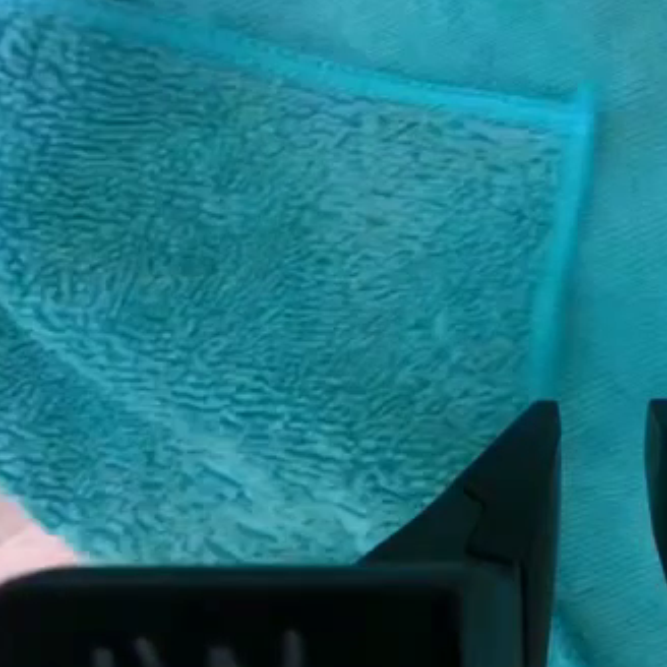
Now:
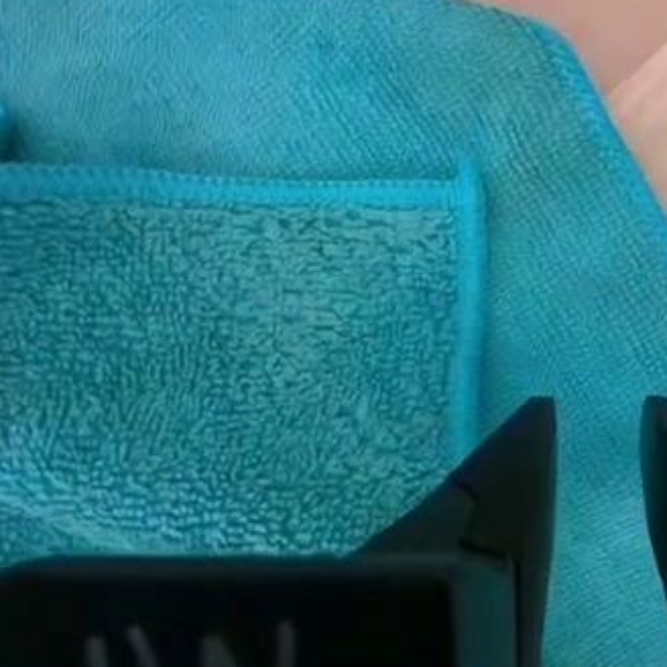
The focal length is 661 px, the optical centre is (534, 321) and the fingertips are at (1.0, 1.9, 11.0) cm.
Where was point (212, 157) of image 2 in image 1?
[320, 39]
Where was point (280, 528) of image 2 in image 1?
[346, 430]
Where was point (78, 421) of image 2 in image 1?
[147, 290]
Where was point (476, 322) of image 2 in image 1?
[567, 256]
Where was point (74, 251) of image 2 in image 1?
[168, 111]
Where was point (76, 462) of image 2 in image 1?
[141, 330]
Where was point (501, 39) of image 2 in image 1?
out of view
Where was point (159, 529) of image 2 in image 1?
[219, 412]
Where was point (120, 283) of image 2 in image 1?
[209, 154]
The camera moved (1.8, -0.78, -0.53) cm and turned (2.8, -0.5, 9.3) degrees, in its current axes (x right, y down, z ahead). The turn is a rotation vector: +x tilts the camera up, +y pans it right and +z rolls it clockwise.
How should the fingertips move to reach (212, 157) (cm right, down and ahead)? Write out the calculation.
In image 1: (320, 39)
Lens distortion: small
Corrected for the turn = (320, 39) rotated by (-2.8, 0.5, -9.3) degrees = (291, 114)
Disparity in x = 291 - 212 = 79 px
Pixels from centre = 291 - 534 = -243 px
Depth = (focal length * move right - pixels from centre * move ahead) / disparity = (661 * 1.8 - (-243) * (-0.53)) / 79 = (1189.8 - 128.79) / 79 = 1061.01 / 79 = 13.4 cm
Right of the camera = (x - centre x) * depth / focal length = (212 - 534) * 13.4 / 661 = -6.5 cm
Down from the camera = (y - centre y) * depth / focal length = (157 - 321) * 13.4 / 661 = -3.3 cm
From the fingertips = (right, down, depth) - fingertips = (-6.5, -3.3, 13.4) - (1.0, 1.9, 11.0) = (-7.5, -5.2, 2.4) cm
Between the fingers? no
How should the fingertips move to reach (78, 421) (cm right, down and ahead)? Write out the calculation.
In image 1: (147, 290)
Lens distortion: small
Corrected for the turn = (147, 290) rotated by (-2.8, 0.5, -9.3) degrees = (157, 384)
Disparity in x = 157 - 78 = 79 px
Pixels from centre = 157 - 534 = -377 px
Depth = (focal length * move right - pixels from centre * move ahead) / disparity = (661 * 1.8 - (-377) * (-0.53)) / 79 = (1189.8 - 199.81) / 79 = 989.99 / 79 = 12.5 cm
Right of the camera = (x - centre x) * depth / focal length = (78 - 534) * 12.5 / 661 = -8.6 cm
Down from the camera = (y - centre y) * depth / focal length = (421 - 321) * 12.5 / 661 = 1.9 cm
From the fingertips = (right, down, depth) - fingertips = (-8.6, 1.9, 12.5) - (1.0, 1.9, 11.0) = (-9.6, 0.0, 1.5) cm
Between the fingers? no
